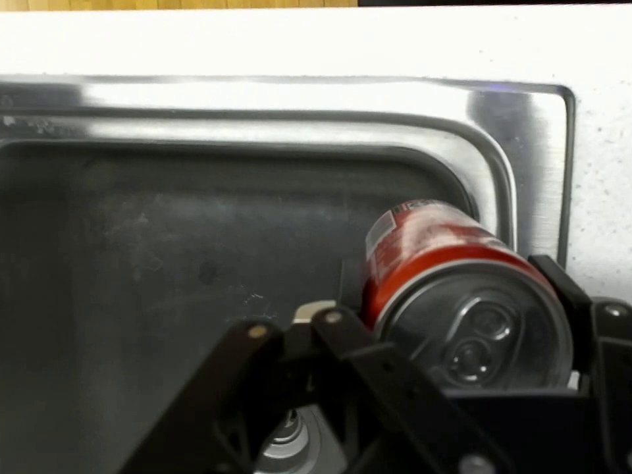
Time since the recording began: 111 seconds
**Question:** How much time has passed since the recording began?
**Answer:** 111 seconds

**Question:** Assess if the surface at x=308, y=257 is at a larger distance from the camera than the surface at x=375, y=127. True or false?
**Answer:** True

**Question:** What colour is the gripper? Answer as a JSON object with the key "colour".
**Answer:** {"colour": "black"}

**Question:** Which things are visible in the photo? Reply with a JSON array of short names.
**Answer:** ["drink can", "robot gripper", "metal sink", "countertop", "wooden surface"]

**Question:** Need the farther of the surface at x=149, y=137 and the can near x=422, y=240 from the camera.
**Answer:** The surface at x=149, y=137

**Question:** closest to cam between the surface at x=170, y=110 and the surface at x=160, y=174?
**Answer:** The surface at x=170, y=110

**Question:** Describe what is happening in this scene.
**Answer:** A black gripper is reaching around a red drink can, with the can's closed top facing the camera. Beneath it is a metal sink set into a pale speckled counter. A strip of wooden surface shows at the top edge of the view.

**Question:** i need the depth for the surface at x=27, y=168
**Answer:** About 39 centimeters

